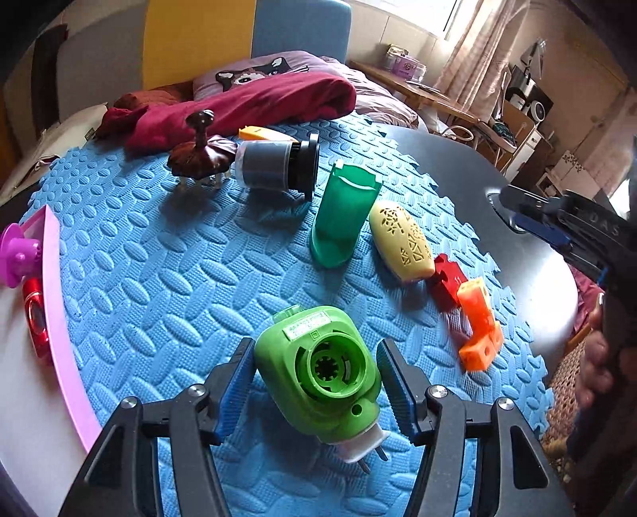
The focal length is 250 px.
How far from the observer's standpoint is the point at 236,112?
0.23 meters

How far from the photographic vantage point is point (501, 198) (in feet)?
0.46

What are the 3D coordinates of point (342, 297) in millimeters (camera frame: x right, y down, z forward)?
(17, 13, 163)

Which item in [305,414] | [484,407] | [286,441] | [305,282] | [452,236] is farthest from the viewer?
[452,236]

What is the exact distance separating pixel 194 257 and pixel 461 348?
0.687 ft

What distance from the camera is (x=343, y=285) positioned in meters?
0.17

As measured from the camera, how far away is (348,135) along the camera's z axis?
30.0 cm

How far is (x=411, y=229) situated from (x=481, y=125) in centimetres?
168.1

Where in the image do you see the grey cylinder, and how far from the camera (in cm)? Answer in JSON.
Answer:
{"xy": [275, 169], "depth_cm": 16.9}

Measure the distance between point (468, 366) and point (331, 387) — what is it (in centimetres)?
11.9

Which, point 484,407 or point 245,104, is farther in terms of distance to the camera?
point 245,104

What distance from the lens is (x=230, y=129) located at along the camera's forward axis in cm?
23.8

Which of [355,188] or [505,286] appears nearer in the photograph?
[355,188]

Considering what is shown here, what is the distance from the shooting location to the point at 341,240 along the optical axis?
177 mm

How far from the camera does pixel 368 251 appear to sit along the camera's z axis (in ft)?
0.62

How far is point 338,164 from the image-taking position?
0.14 metres

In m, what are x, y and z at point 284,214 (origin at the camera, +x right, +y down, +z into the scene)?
(-0.026, -0.051, 0.192)

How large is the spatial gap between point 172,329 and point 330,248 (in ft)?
0.39
